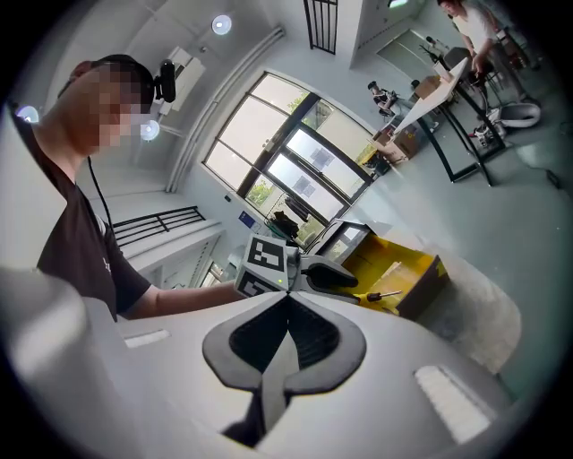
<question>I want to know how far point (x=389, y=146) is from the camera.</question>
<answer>approx. 2.10 m</answer>
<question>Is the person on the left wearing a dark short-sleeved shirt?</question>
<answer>Yes, they are.</answer>
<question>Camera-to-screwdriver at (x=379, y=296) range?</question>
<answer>approx. 0.18 m</answer>
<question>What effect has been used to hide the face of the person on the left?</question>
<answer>Pixelation</answer>
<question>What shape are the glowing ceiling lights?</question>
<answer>Round</answer>
